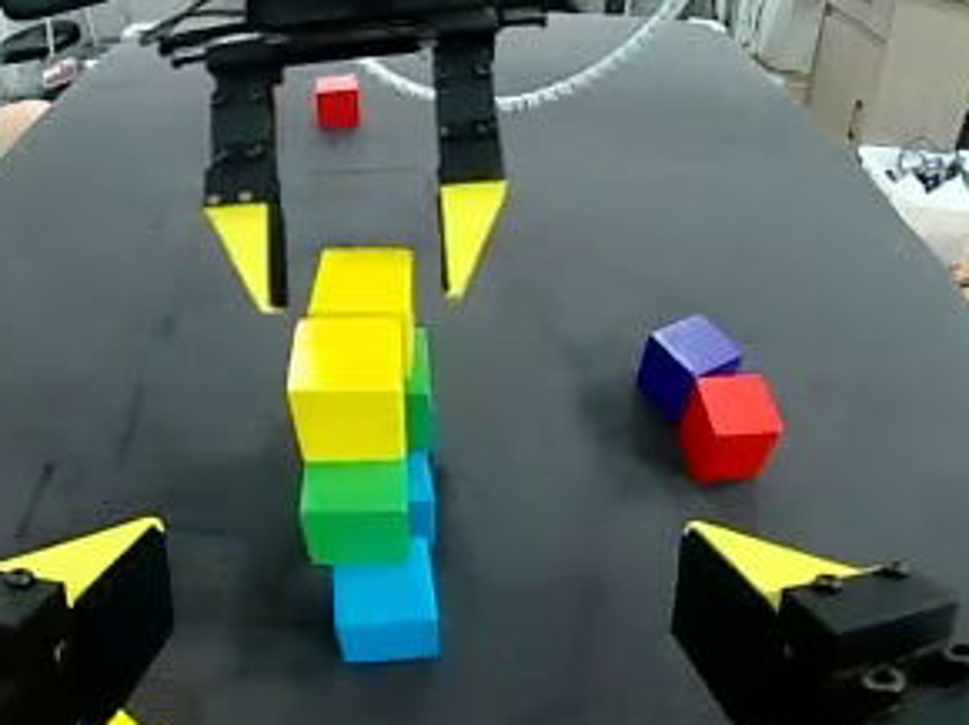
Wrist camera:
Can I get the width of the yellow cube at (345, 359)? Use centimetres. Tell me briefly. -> Roughly 3.0 centimeters.
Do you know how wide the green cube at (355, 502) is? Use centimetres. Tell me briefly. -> The green cube at (355, 502): about 3.0 centimeters.
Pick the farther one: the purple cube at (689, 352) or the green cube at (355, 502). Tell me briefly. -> The purple cube.
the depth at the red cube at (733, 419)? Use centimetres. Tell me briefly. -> Looks like 24.5 centimeters.
